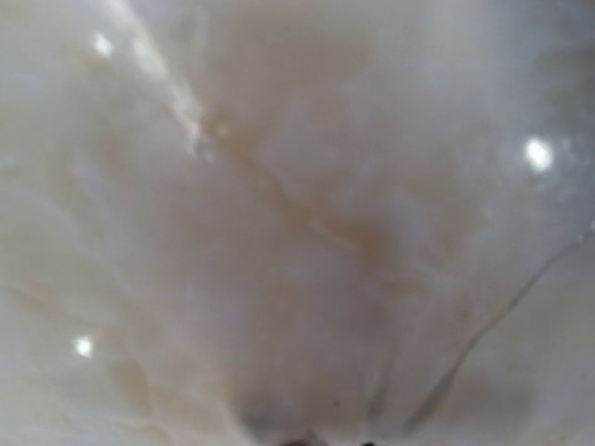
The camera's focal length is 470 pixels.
Of the two, the spot at <315, 163> and the spot at <119, 426>, the farther is the spot at <119, 426>.
Relative to the camera, the spot at <389, 261> sits at a depth of 7 centimeters.
The estimated depth of the spot at <515, 297> from the camera is 8 centimeters.
